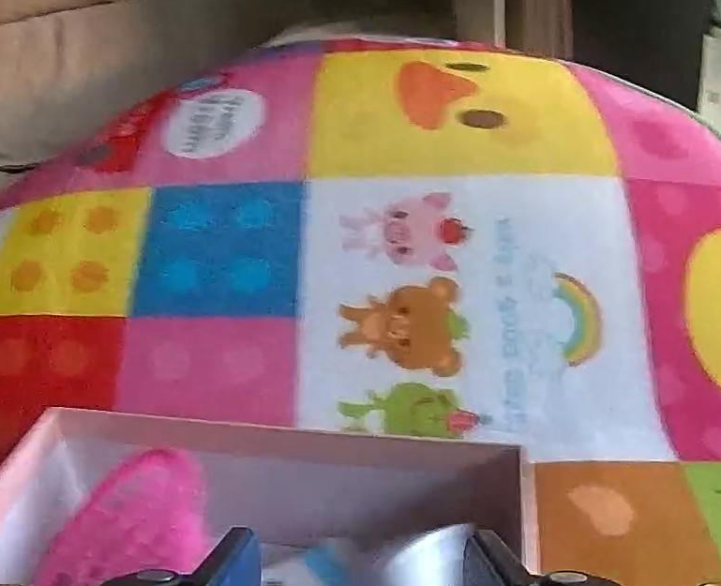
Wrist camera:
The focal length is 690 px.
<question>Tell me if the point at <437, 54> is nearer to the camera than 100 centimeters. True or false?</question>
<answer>True.</answer>
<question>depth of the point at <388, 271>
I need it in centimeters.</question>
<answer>It's 40.4 centimeters away.</answer>
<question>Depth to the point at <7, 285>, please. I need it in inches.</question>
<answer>Roughly 15.6 inches.</answer>
